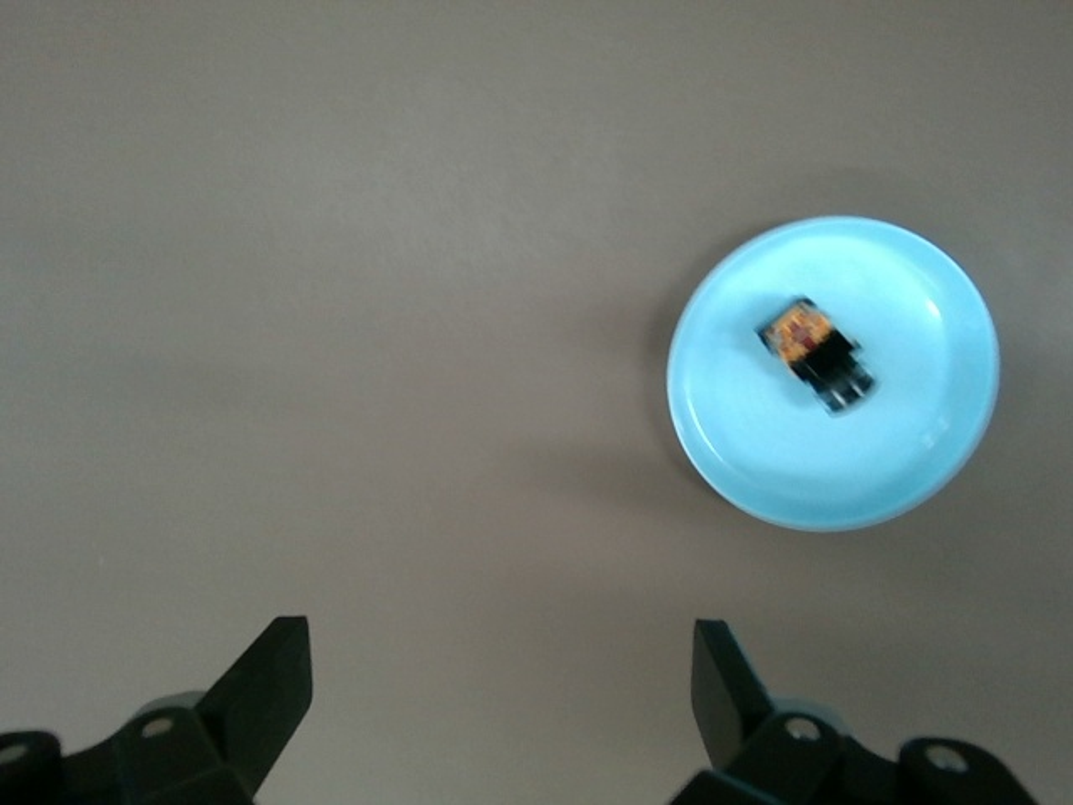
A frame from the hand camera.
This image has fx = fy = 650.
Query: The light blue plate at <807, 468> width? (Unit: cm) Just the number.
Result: 18.8
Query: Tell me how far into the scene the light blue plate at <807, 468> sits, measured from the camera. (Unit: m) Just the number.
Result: 0.410
